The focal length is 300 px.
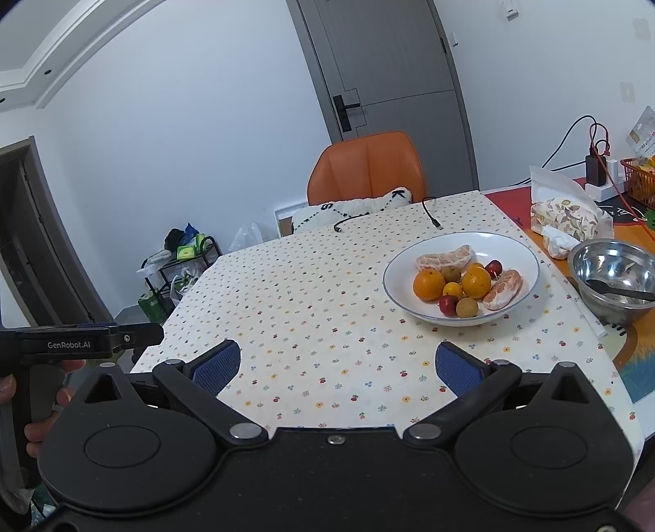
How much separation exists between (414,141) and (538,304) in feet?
5.602

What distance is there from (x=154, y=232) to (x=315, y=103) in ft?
5.072

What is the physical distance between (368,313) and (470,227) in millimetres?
289

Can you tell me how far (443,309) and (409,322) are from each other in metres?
0.047

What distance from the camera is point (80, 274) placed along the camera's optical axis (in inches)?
81.84

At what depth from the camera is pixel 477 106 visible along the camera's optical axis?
1441 millimetres

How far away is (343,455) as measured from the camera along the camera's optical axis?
0.050m

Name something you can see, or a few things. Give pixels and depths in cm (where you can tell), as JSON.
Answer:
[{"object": "counter", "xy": [311, 295], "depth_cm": 49.6}, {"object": "orange chair", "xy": [366, 165], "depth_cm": 113.4}, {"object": "steel bowl", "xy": [606, 261]}, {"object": "white bowl", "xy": [527, 255], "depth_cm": 34.8}]

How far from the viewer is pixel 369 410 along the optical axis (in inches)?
10.76

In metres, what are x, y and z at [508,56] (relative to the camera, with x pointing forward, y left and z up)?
(0.910, -0.733, 0.914)

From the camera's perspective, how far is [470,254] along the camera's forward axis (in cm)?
41.5

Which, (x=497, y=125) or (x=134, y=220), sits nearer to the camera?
(x=497, y=125)

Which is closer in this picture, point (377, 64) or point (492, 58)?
point (492, 58)

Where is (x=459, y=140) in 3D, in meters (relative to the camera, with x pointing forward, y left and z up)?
(1.745, -0.793, 0.840)

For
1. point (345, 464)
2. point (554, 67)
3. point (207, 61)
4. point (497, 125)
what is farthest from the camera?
point (207, 61)

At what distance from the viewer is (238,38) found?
1.460 metres

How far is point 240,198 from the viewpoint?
78.21 inches

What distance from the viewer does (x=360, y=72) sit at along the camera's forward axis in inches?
62.13
